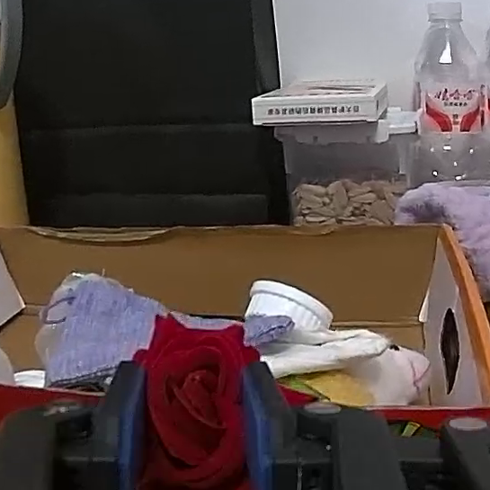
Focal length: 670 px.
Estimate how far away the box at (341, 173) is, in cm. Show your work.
True size ≈ 10.5 cm
Edges: (288, 182), (411, 163)
Apparent size = √((411 − 288)² + (182 − 163)²) = 124 px
Distance from the camera = focal length × true size / apparent size = 670 × 10.5 / 124 = 56.7 cm
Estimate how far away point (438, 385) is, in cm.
31.7
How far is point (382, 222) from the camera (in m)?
0.535
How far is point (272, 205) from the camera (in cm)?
57.8
